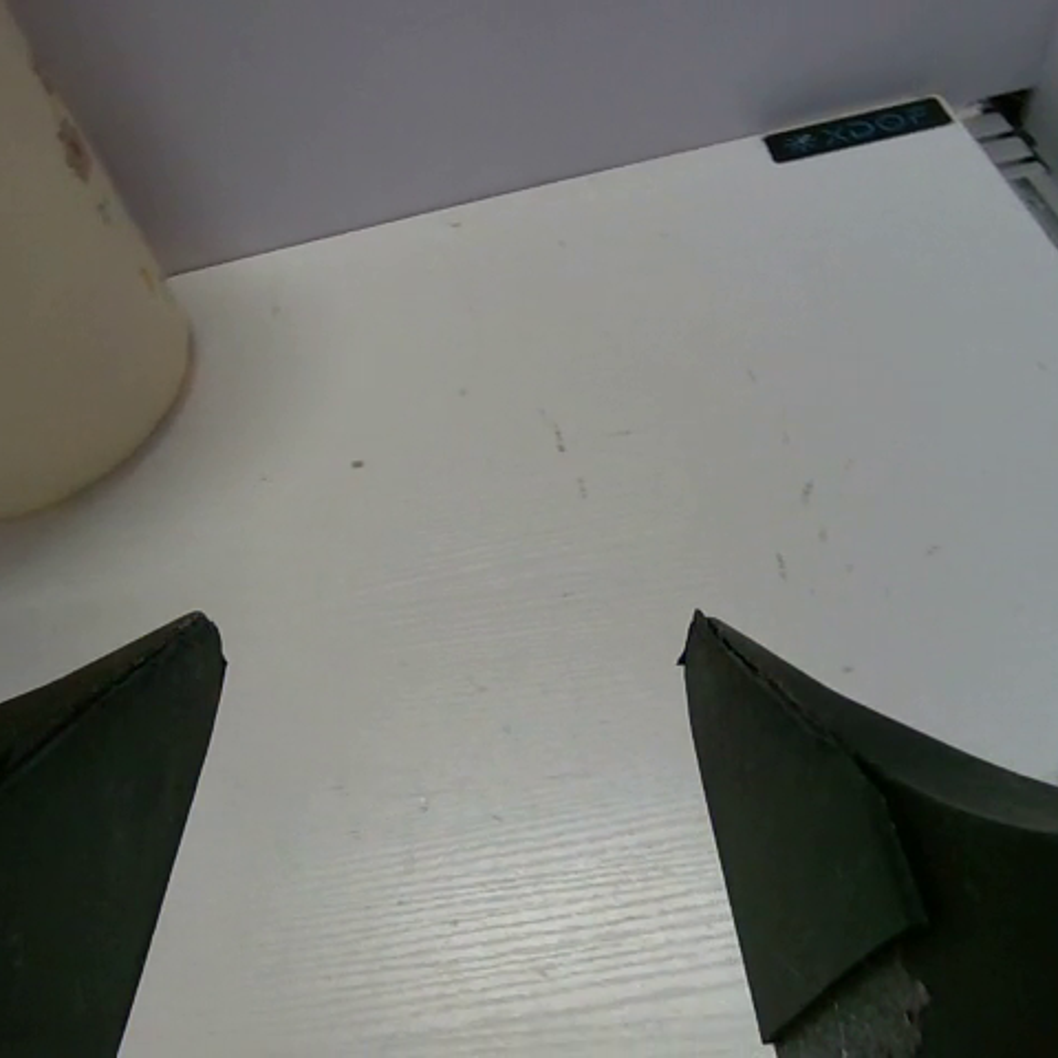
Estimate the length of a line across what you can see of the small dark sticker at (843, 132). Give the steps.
Physical span ≈ 10.9 cm
Endpoints: (769, 150), (943, 110)
Span in pixels = sqrt((943 - 769)^2 + (150 - 110)^2) = 179 px
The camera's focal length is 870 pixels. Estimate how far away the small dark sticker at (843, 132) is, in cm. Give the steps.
Depth = focal length * physical span / span in pixels = 870 * 10.9 / 179 = 53.0 cm
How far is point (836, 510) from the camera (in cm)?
39.3
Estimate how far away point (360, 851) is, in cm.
35.4
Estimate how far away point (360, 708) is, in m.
0.391
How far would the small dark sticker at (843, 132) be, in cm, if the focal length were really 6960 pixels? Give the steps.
Depth = focal length * physical span / span in pixels = 6960 * 10.9 / 179 = 423.8 cm
